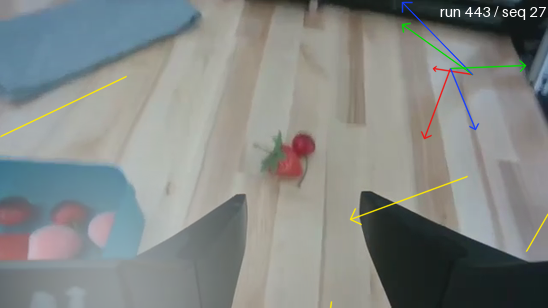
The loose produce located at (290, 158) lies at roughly 25 centimetres from the camera.
